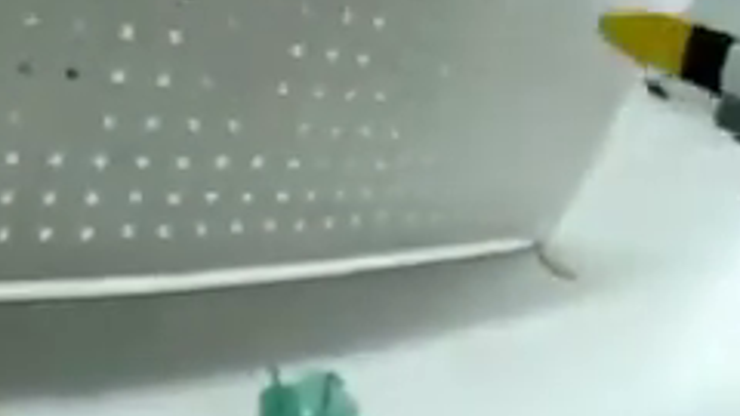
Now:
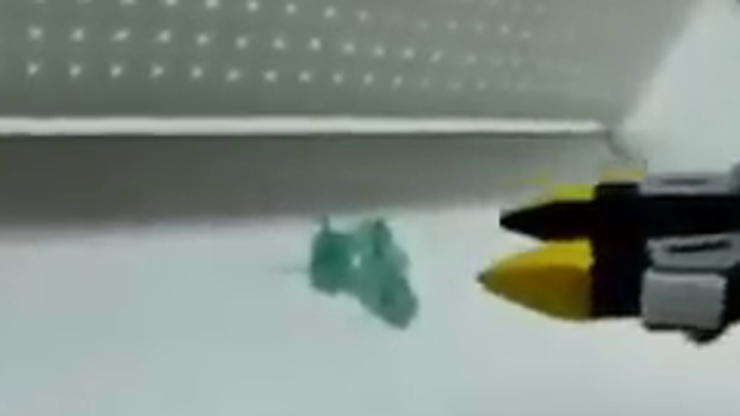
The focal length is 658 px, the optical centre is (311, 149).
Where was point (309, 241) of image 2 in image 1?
[257, 397]
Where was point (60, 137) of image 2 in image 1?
out of view
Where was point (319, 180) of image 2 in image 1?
[259, 332]
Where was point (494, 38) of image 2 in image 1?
[424, 170]
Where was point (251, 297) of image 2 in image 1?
out of view
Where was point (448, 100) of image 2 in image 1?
[381, 236]
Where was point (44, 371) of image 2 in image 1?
out of view
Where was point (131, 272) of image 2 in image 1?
out of view
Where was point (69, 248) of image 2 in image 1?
out of view
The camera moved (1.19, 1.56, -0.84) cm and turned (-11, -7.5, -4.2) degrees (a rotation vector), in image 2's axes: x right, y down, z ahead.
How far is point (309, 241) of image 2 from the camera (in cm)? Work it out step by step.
Match in image 1: (257, 397)
Lens distortion: too large to triangulate
Depth ≈ 40.4 cm
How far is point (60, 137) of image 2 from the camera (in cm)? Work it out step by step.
Match in image 1: out of view, so can't triangulate
Depth ≈ 40.3 cm
